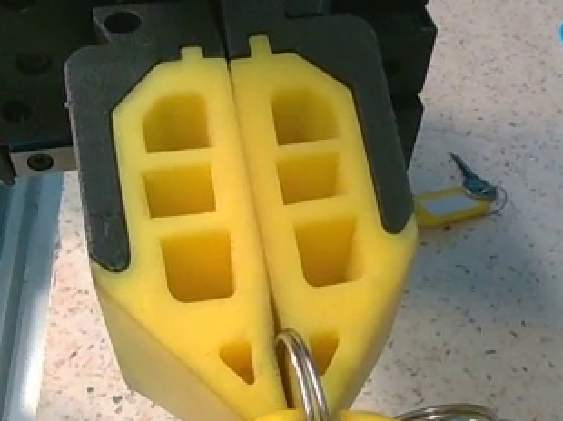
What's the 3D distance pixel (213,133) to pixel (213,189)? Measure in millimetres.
Approx. 9 mm.

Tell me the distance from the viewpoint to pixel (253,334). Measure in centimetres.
Approx. 10.4 cm.

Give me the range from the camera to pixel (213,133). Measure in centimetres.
Approx. 11.5 cm.

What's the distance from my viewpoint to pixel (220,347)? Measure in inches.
Approx. 4.1 in.

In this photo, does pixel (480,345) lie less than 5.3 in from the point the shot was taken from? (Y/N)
N.

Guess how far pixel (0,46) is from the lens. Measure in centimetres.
Approx. 13.3 cm.

